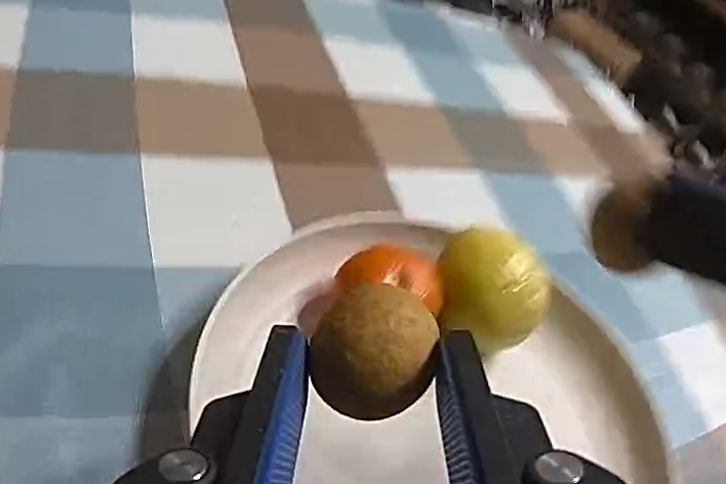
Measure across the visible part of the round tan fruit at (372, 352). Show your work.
Physical size ~ 2.8 cm
Edge pixels: (361, 420), (384, 284)
Size in pixels = sqrt((384 - 361)**2 + (420 - 284)**2) = 138 px
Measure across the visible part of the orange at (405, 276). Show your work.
Physical size ~ 4.0 cm
Edge pixels: (345, 262), (442, 286)
Size in pixels = sqrt((442 - 345)**2 + (286 - 262)**2) = 100 px
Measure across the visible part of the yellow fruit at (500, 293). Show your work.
Physical size ~ 5.0 cm
Edge pixels: (440, 258), (543, 319)
Size in pixels = sqrt((543 - 440)**2 + (319 - 258)**2) = 120 px
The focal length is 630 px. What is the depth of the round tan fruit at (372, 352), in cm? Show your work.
Distance from the camera = focal length * physical size / size in pixels = 630 * 2.8 / 138 = 12.8 cm
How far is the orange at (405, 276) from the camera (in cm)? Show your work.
Distance from the camera = focal length * physical size / size in pixels = 630 * 4.0 / 100 = 25.2 cm
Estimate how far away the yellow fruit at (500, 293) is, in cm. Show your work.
Distance from the camera = focal length * physical size / size in pixels = 630 * 5.0 / 120 = 26.2 cm
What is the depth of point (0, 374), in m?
0.183
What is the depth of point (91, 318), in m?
0.215
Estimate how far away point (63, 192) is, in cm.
25.1
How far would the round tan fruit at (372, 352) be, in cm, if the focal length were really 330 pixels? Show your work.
Distance from the camera = focal length * physical size / size in pixels = 330 * 2.8 / 138 = 6.7 cm
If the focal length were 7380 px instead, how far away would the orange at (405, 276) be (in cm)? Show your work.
Distance from the camera = focal length * physical size / size in pixels = 7380 * 4.0 / 100 = 295.2 cm
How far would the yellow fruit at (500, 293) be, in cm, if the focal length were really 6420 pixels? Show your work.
Distance from the camera = focal length * physical size / size in pixels = 6420 * 5.0 / 120 = 267.5 cm
